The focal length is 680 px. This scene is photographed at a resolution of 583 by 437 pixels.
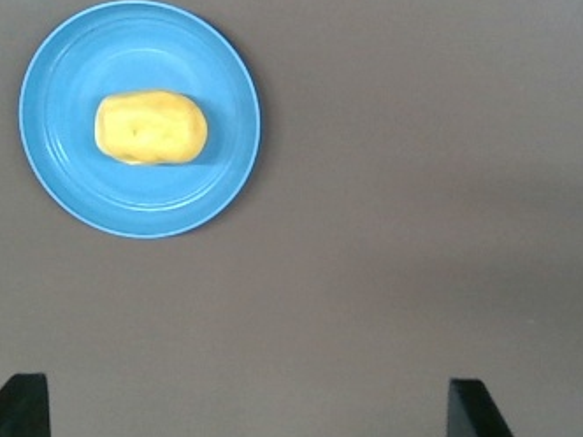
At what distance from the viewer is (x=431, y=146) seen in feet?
1.880

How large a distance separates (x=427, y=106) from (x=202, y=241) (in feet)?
0.744

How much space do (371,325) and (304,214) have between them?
119 millimetres

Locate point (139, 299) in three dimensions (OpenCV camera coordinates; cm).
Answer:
(-13.6, 7.1, 62.2)

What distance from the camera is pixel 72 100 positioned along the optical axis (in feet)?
1.851

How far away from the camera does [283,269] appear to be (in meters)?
0.609

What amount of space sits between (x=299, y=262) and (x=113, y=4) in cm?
26.8

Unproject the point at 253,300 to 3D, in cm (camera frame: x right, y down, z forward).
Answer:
(-3.3, 7.2, 61.9)

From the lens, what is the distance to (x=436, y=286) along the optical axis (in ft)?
1.997

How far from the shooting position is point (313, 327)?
2.048 ft

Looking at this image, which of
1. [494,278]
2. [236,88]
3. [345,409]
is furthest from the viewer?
[345,409]

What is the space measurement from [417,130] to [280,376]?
25.6 cm

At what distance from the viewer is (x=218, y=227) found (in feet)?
1.968

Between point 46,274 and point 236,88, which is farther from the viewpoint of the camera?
point 46,274

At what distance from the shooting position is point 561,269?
60.0 cm

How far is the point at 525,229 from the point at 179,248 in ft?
0.993

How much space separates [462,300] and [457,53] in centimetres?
21.8

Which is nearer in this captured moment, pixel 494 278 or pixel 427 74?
pixel 427 74

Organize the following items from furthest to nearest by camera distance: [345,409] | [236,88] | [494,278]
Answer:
[345,409]
[494,278]
[236,88]

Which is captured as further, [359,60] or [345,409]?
[345,409]

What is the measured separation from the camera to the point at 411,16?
543 millimetres

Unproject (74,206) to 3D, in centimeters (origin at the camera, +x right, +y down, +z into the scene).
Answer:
(-18.4, -1.1, 58.0)

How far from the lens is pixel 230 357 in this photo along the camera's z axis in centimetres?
63.6
